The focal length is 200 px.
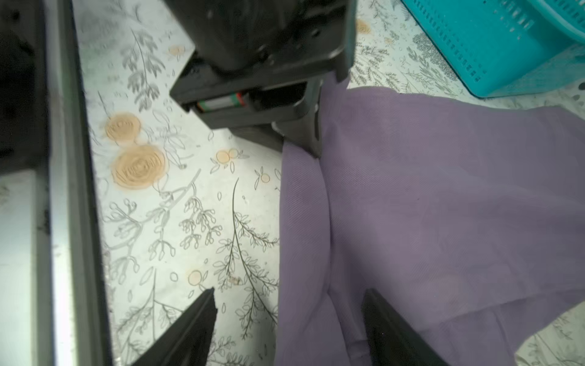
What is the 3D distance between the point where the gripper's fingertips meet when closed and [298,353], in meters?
0.057

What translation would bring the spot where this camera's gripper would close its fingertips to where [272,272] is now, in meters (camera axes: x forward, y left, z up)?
(0.061, 0.014, -0.013)

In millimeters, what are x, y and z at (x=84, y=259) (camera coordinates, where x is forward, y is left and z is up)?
(137, 137, -48)

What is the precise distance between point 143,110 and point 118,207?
0.288 feet

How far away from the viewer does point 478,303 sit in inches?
5.99

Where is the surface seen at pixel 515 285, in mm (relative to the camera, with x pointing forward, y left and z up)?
(163, -181, -76)

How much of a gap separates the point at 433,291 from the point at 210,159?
203mm

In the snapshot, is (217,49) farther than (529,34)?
No

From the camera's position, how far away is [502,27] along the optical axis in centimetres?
25.0

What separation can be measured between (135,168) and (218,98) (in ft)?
0.357

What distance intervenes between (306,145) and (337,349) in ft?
0.428

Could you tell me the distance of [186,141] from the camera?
18.6 cm

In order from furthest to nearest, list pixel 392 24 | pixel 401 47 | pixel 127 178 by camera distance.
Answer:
pixel 392 24 → pixel 401 47 → pixel 127 178

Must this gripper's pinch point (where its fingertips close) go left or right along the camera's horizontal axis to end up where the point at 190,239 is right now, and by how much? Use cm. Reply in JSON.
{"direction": "left", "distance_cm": 7.5}

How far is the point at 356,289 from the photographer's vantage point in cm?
15.2

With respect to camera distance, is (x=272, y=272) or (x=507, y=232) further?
(x=507, y=232)

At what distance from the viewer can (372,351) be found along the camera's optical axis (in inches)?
3.41

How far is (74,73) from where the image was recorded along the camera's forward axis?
189 millimetres

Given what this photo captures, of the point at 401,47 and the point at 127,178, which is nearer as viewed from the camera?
the point at 127,178

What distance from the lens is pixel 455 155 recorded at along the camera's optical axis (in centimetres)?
22.2

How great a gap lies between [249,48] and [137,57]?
0.198 meters

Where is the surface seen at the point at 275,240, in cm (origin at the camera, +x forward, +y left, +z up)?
(16.6, 1.1, -4.3)

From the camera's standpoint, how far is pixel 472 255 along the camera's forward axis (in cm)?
16.9

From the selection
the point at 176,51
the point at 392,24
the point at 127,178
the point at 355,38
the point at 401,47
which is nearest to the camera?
the point at 355,38

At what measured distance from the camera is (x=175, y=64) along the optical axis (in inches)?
8.63

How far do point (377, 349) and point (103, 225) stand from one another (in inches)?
7.26

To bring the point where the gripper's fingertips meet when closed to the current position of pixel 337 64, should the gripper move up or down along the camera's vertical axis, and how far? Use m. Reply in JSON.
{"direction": "up", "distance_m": 0.095}
